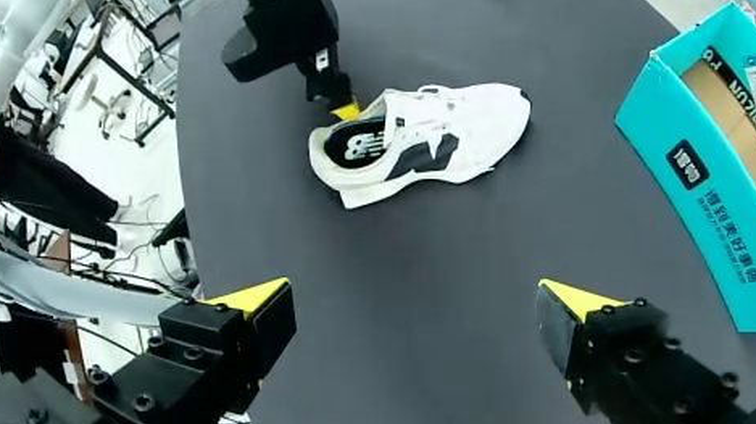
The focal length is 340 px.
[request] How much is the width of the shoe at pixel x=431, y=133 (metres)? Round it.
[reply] 0.11 m.
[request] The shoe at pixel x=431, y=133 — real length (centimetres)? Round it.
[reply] 29 cm.
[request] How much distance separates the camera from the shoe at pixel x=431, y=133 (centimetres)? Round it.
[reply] 39 cm.
